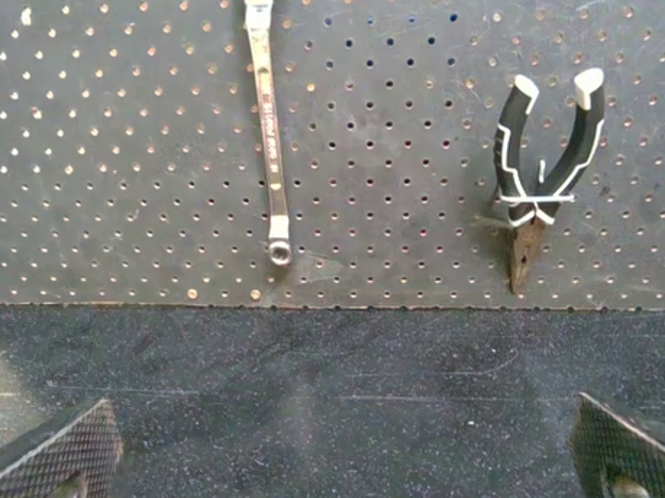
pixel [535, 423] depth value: 275 mm
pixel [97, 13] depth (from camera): 301 mm
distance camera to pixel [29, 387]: 317 mm
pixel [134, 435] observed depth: 280 mm
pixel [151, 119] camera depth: 327 mm
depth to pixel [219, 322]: 370 mm
